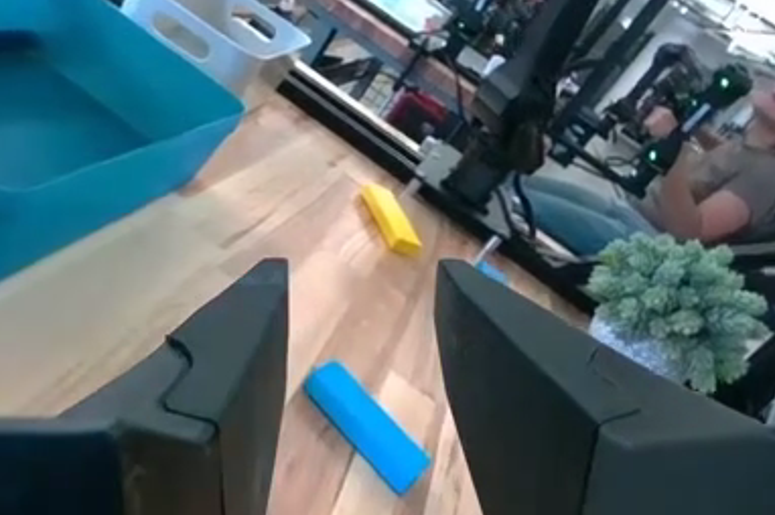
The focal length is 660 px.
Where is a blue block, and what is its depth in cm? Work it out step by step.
Pixel: (386, 447)
Edges: (315, 372), (417, 480)
Size in the image = √((417 - 315)² + (480 - 372)²) = 149 px
Actual size ≈ 7.4 cm
Distance = focal length × actual size / size in the image = 660 × 7.4 / 149 = 32.8 cm
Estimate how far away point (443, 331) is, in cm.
9.9
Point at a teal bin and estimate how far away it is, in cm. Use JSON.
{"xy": [5, 120], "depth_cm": 41.1}
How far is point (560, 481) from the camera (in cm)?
6.5
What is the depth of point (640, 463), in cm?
5.2
